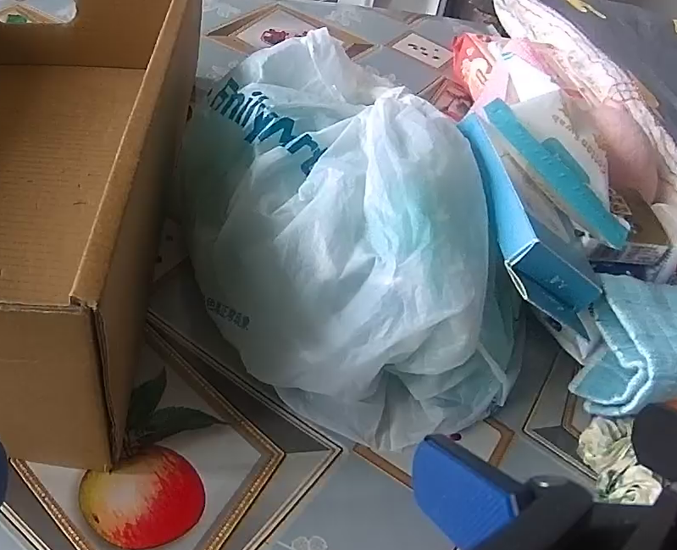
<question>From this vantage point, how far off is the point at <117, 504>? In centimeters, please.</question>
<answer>25.0 cm</answer>
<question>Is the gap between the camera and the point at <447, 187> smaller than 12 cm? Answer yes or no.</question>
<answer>no</answer>
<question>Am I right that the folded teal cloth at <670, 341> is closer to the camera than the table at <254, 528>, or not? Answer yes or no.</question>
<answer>no</answer>
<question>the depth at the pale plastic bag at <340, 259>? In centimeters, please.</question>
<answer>27.5 cm</answer>
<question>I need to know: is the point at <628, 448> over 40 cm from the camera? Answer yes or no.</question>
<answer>no</answer>
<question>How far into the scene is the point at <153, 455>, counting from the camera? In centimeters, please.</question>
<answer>27.1 cm</answer>
